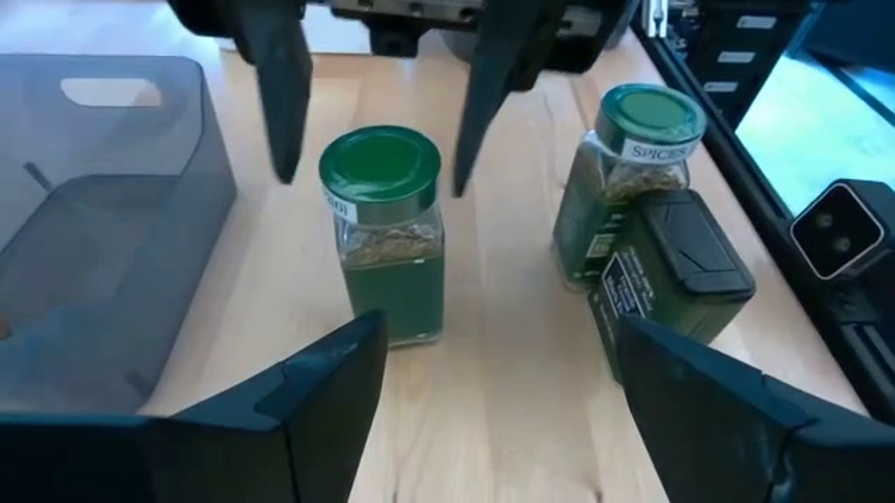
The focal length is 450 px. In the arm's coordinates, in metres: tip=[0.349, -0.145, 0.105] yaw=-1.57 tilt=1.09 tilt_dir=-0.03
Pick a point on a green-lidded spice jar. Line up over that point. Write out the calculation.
Green-lidded spice jar: pixel (381, 162)
Where the gripper would land: (461, 483)
Gap right in the image ≈ -0.036 m
Gap up in the image ≈ 0.079 m
Image right, in the arm's axes = (cos(yaw), sin(yaw)) = (cos(-1.57), sin(-1.57)) = (0.001, -1.000)
Image up, in the arm's axes = (-sin(yaw), cos(yaw)) = (1.000, 0.001)
Move = gap right × image right + gap up × image up = -0.036 × (0.001, -1.000) + 0.079 × (1.000, 0.001) = (0.079, 0.036) m
New position = tip + move = (0.349, -0.145) + (0.079, 0.036) = (0.428, -0.109) m
Length of the move = √(0.079² + 0.036²) = 0.087 m
Already lined up (within 0.02 m)? 0.087 ≥ 0.02, so no
